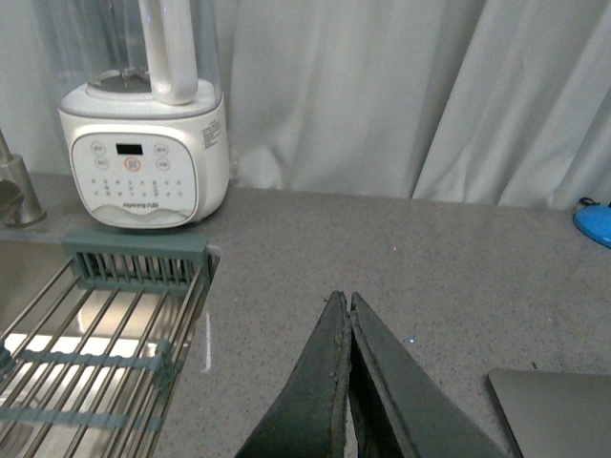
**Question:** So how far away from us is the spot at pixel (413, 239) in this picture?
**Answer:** The spot at pixel (413, 239) is at a depth of 58.0cm.

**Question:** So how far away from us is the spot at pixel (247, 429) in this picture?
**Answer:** The spot at pixel (247, 429) is at a depth of 31.8cm.

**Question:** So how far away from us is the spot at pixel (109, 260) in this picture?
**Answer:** The spot at pixel (109, 260) is at a depth of 53.8cm.

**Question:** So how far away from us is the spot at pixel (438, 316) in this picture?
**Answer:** The spot at pixel (438, 316) is at a depth of 44.4cm.

